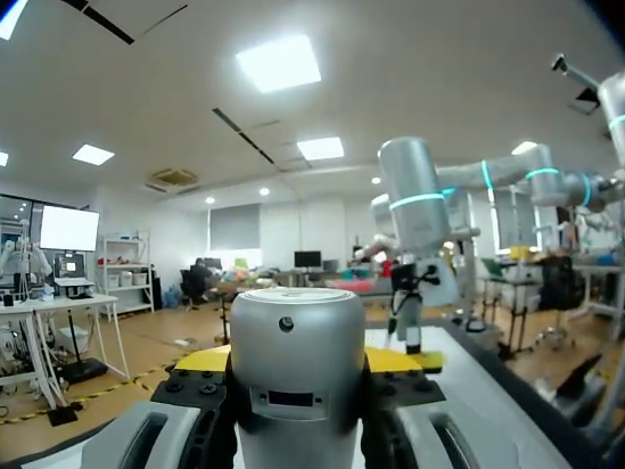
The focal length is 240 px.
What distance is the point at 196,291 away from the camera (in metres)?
4.667

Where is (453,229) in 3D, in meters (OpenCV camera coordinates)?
(1.275, -0.058, 1.916)

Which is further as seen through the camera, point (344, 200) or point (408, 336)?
point (344, 200)

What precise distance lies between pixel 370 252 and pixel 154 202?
4.828 metres

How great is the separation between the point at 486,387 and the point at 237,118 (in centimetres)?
297.5

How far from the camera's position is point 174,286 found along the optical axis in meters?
4.704

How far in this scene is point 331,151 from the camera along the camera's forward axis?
353.3 centimetres

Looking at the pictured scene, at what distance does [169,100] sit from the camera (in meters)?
1.867

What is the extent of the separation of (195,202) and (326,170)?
3059 mm

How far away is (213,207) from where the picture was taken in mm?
5522

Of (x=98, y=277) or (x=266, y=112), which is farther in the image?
(x=98, y=277)

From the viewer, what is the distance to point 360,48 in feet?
5.035

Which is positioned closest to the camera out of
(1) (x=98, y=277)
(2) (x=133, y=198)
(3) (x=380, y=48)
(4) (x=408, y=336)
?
(4) (x=408, y=336)

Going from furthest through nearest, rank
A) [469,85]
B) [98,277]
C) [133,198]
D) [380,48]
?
[133,198] → [98,277] → [469,85] → [380,48]

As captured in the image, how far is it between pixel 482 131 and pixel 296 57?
2766 mm

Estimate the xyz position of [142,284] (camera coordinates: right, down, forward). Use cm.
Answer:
(-334.5, 94.9, 384.5)

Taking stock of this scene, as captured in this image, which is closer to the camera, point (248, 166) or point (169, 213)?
point (248, 166)

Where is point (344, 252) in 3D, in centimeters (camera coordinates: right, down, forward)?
(65.1, 35.8, 489.4)

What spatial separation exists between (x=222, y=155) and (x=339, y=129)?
5.857ft

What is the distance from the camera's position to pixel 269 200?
534.1 centimetres

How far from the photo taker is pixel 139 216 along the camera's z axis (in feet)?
13.528

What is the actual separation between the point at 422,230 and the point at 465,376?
31.5cm

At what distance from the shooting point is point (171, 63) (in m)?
1.388
